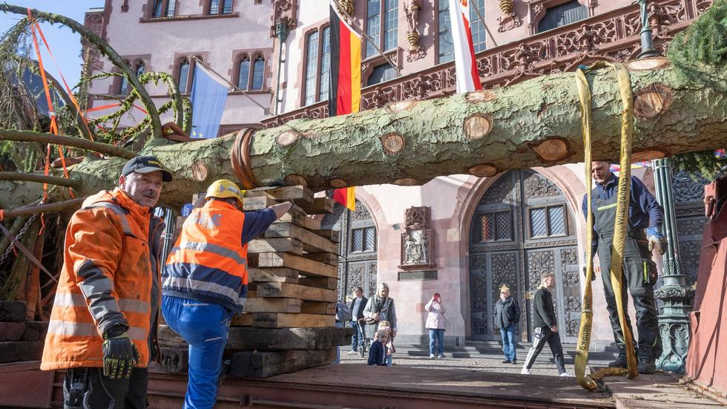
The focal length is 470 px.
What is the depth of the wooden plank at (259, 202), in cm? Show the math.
Edge pixels: (243, 205), (279, 202)
Physical size ≈ 30.4 cm
Apparent size = √((279 - 243)² + (205 - 202)²) = 36 px
Distance from the camera = focal length × physical size / apparent size = 470 × 30.4 / 36 = 396.9 cm
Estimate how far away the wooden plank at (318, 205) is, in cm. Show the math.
Edge pixels: (297, 205), (334, 203)
Physical size ≈ 35.1 cm
Apparent size = √((334 - 297)² + (205 - 203)²) = 37 px
Distance from the camera = focal length × physical size / apparent size = 470 × 35.1 / 37 = 445.9 cm
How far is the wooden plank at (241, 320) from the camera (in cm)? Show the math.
Edge pixels: (231, 320), (253, 320)
Physical size ≈ 18.0 cm
Apparent size = 253 - 231 = 22 px
Distance from the camera = focal length × physical size / apparent size = 470 × 18.0 / 22 = 384.5 cm
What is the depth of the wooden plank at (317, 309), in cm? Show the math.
Edge pixels: (300, 307), (335, 309)
Physical size ≈ 32.8 cm
Apparent size = √((335 - 300)² + (309 - 307)²) = 35 px
Distance from the camera = focal length × physical size / apparent size = 470 × 32.8 / 35 = 440.5 cm
